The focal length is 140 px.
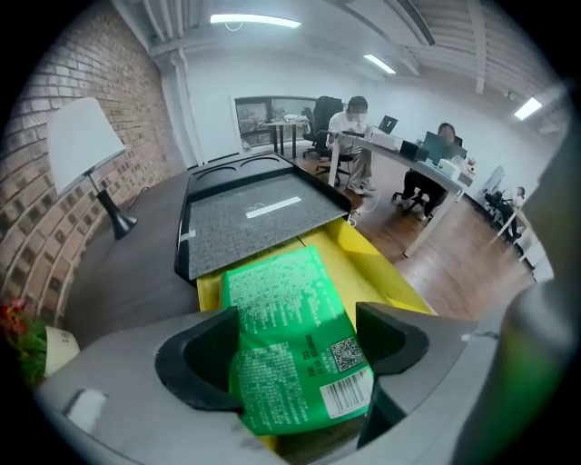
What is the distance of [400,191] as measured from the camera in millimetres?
1902

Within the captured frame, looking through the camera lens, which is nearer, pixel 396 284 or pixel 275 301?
pixel 275 301

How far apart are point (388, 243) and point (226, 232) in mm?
1443

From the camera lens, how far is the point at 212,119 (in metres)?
2.13

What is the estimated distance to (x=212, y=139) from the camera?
2418 millimetres

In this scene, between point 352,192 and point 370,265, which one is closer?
point 370,265

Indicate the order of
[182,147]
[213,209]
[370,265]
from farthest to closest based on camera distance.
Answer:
1. [182,147]
2. [213,209]
3. [370,265]

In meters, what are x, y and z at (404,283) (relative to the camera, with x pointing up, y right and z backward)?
(-0.055, 0.121, -0.121)

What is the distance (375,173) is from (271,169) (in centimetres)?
288.5

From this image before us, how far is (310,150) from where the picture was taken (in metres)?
2.94

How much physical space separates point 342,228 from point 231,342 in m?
0.18

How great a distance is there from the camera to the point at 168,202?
31.9 centimetres

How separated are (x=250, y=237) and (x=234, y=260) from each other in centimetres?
3.0

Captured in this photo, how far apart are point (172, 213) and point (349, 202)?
0.40 m

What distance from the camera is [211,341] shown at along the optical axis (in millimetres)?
61

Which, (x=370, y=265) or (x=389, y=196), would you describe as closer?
(x=370, y=265)

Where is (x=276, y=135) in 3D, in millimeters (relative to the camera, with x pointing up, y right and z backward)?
(2129, -373, -2584)

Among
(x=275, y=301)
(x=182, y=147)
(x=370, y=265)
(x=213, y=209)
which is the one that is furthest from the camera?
(x=182, y=147)

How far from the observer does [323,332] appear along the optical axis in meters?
0.08

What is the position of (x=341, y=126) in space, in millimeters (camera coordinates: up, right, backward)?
(1234, 554, -1289)

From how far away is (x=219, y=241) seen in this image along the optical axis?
0.14 m

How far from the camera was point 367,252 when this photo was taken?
0.518 ft

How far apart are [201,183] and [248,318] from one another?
0.23m
